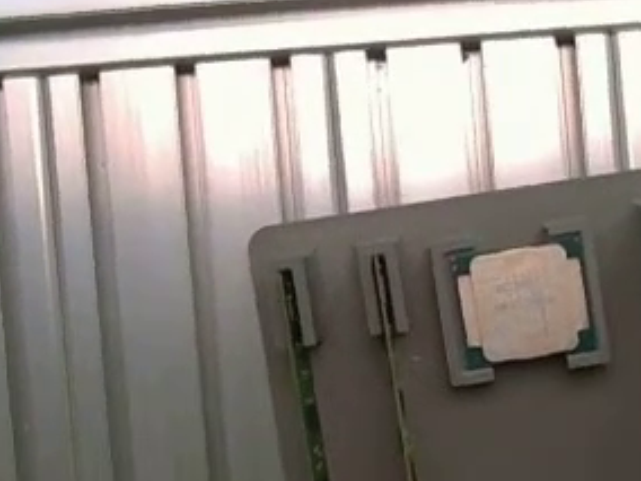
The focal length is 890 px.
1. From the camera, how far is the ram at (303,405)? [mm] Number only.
347
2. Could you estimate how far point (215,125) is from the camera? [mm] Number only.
380
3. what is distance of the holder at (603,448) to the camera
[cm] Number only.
35
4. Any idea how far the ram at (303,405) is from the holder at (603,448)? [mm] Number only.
124
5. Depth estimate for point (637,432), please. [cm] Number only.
35
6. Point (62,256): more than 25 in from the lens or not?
No
